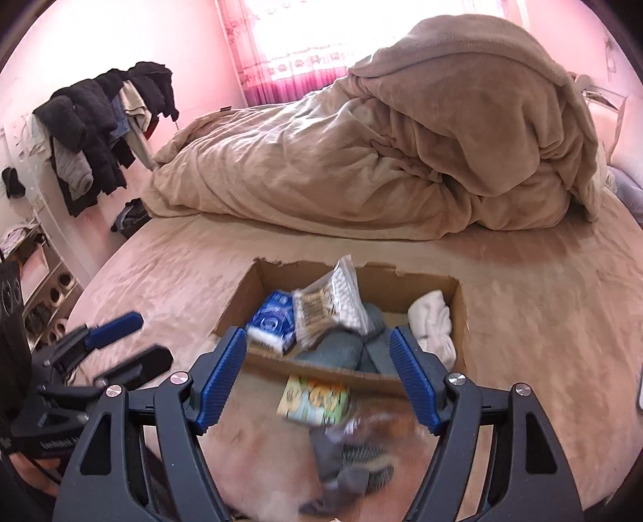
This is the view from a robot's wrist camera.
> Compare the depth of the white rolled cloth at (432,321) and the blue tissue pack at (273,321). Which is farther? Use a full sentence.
Of the white rolled cloth at (432,321) and the blue tissue pack at (273,321), the one farther from the camera is the blue tissue pack.
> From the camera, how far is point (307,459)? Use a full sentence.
The range from the camera to point (307,459) is 19.2 cm.
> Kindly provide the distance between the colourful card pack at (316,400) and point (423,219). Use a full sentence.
Point (423,219) lies at a distance from the colourful card pack at (316,400) of about 33.1 cm.
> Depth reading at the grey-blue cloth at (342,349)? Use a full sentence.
From the lens, the grey-blue cloth at (342,349) is about 23.6 cm away.
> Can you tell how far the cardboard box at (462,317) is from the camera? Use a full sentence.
Relative to the camera, the cardboard box at (462,317) sits at a depth of 20.9 cm.
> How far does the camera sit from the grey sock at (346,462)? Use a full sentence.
Measured from the camera, the grey sock at (346,462) is 16.1 cm away.
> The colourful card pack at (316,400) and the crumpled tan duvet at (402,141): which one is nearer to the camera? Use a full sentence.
The nearer to the camera, of the colourful card pack at (316,400) and the crumpled tan duvet at (402,141), is the colourful card pack.
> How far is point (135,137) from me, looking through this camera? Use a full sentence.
In camera coordinates, point (135,137) has a depth of 117.0 cm.
